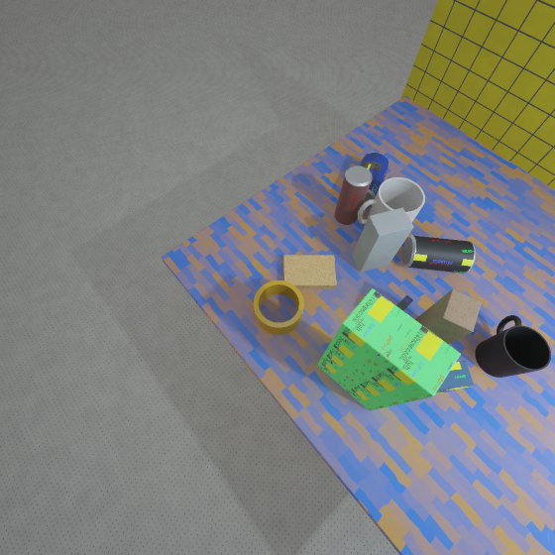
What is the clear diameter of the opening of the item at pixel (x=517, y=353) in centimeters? Roughly 6.9 cm.
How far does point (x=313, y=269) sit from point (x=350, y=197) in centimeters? Roughly 16.1 cm.
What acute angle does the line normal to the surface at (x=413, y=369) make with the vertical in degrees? Roughly 0°.
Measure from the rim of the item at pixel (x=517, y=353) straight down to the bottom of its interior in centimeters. Roughly 8.5 cm.
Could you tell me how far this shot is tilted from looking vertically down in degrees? Roughly 26°.
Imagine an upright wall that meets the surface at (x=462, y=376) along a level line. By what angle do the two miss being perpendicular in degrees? Roughly 0°.
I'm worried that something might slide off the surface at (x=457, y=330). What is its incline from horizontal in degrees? Roughly 89°.
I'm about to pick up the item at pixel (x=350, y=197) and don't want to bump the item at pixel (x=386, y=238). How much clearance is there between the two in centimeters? Roughly 7.4 cm.
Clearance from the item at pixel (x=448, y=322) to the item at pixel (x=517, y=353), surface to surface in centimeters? Roughly 7.2 cm.
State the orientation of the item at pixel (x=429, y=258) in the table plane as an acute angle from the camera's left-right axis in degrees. Roughly 7°.
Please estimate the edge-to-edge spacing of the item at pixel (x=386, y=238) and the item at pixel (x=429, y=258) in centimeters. Roughly 2.9 cm.
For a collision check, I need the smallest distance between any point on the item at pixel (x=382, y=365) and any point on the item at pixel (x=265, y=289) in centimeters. Roughly 7.5 cm.
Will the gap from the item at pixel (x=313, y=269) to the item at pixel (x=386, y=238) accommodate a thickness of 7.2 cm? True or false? False.
